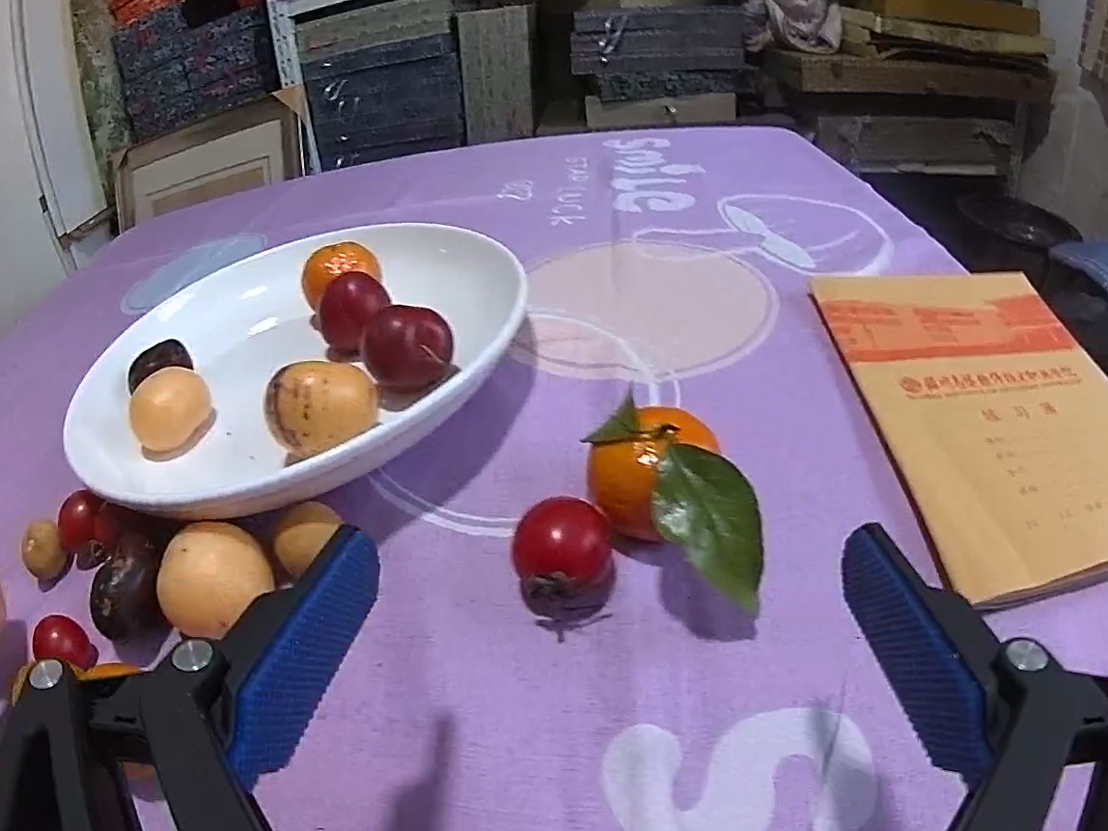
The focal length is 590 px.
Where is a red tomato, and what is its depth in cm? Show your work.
Location: (561, 545)
Edges: (512, 546), (611, 546)
Apparent size = 611 - 512 = 99 px
True size ≈ 3.0 cm
Depth = focal length · true size / apparent size = 590 · 3.0 / 99 = 17.9 cm
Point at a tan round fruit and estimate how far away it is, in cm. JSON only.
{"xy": [212, 571], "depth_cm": 15.7}
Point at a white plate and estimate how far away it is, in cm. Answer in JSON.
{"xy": [244, 319], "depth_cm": 33.1}
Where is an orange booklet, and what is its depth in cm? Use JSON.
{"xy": [1038, 481], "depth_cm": 18.9}
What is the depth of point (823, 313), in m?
0.30
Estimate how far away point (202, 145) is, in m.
1.17
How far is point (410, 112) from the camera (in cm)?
128.8
